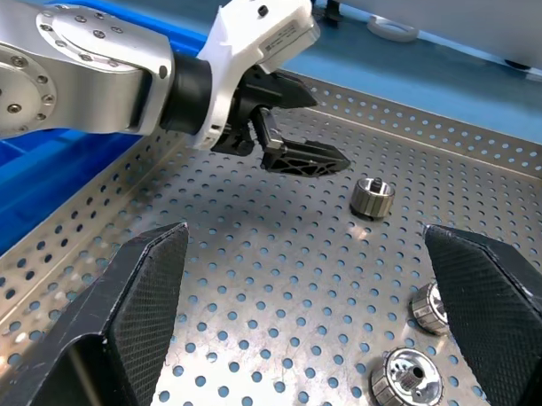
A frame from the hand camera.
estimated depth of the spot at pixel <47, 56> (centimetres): 15.0
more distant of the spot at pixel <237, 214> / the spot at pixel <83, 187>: spot at pixel <237, 214>
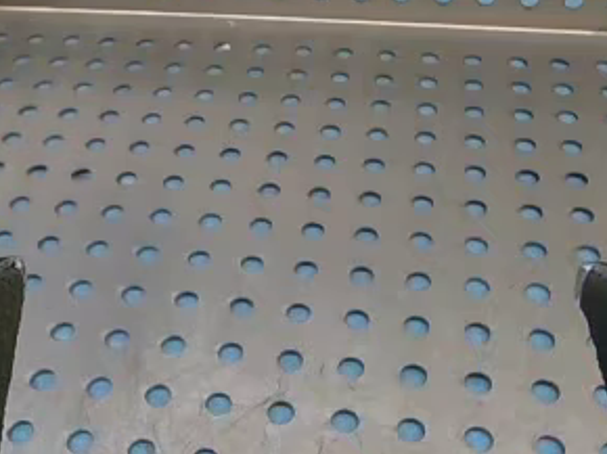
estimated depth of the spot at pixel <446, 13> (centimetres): 30.6
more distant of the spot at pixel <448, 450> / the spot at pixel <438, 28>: spot at pixel <438, 28>
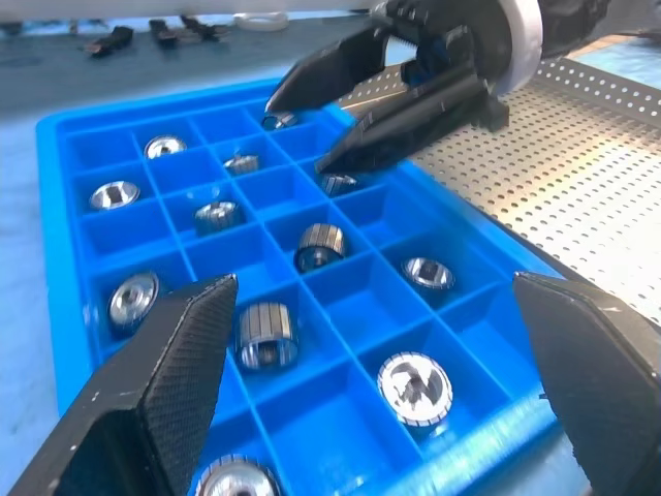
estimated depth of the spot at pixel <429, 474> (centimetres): 14.7
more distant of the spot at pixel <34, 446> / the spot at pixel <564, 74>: spot at pixel <564, 74>
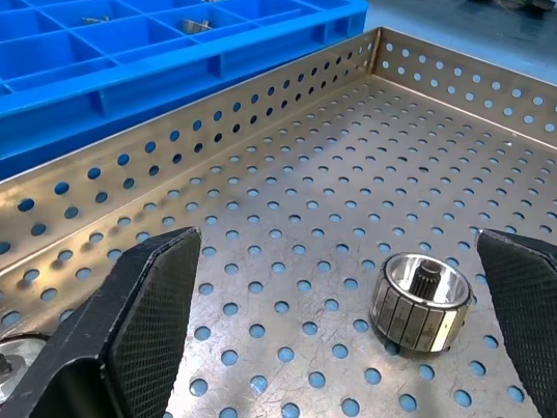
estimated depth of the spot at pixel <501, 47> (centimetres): 40.9
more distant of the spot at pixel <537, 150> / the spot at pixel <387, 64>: spot at pixel <387, 64>
